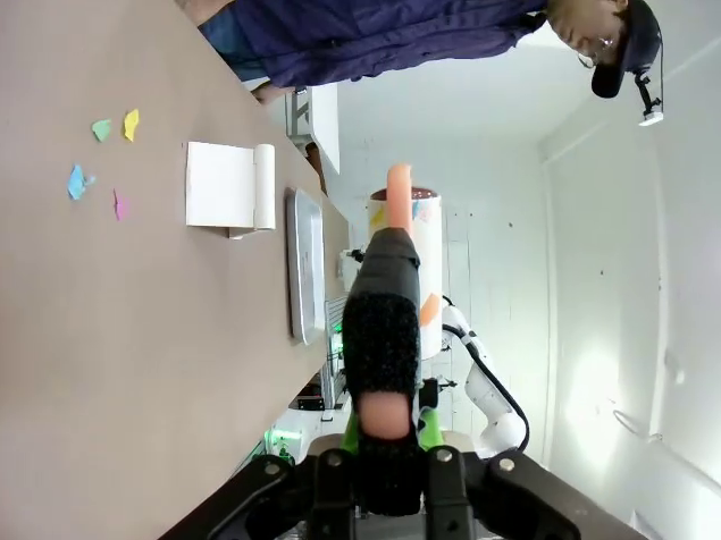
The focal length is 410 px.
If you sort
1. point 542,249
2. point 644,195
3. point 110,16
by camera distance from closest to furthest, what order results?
point 110,16
point 644,195
point 542,249

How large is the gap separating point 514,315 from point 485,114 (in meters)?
2.033

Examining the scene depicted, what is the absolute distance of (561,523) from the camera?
0.232 ft

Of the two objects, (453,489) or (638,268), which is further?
(638,268)

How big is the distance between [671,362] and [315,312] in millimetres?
2383

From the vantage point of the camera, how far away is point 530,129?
3747 millimetres

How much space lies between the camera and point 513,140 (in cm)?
398.8

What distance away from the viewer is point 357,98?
11.541ft

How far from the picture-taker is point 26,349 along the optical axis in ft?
0.669

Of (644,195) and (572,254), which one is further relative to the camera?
(572,254)

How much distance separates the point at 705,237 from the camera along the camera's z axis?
1.793 metres

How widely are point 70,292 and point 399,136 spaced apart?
4.223m

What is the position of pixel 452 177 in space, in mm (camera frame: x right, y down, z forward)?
(951, -960, 4133)

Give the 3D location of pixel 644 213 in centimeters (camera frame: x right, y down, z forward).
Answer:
(200.4, -40.5, 241.8)

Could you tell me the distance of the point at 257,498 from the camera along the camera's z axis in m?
0.084

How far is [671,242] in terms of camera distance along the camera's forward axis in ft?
6.963

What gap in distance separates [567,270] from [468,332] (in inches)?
115.51
